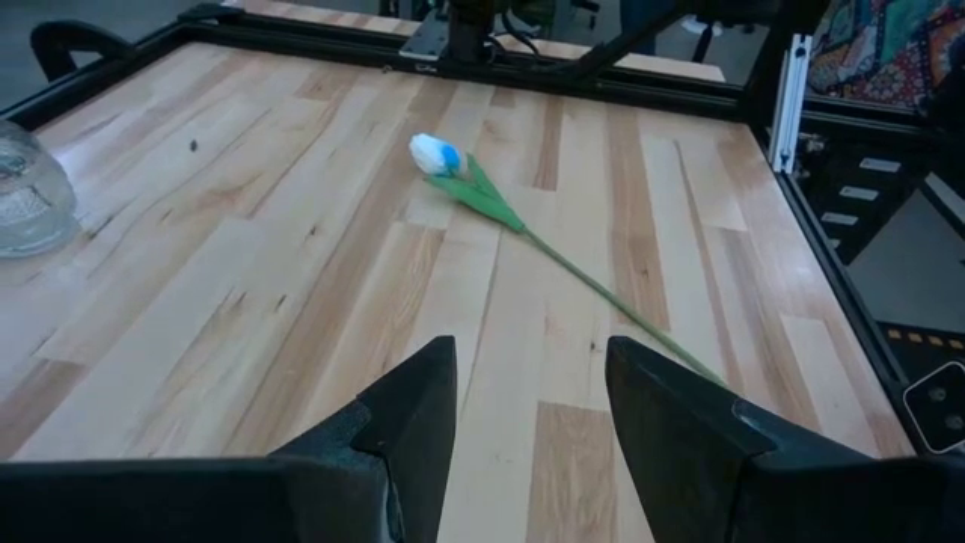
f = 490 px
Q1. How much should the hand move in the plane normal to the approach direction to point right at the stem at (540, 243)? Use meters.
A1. right 0.032 meters and down 0.057 meters

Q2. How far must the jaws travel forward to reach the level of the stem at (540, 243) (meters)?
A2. roughly 0.291 meters

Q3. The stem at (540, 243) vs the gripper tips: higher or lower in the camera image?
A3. higher

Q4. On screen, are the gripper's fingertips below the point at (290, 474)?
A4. no

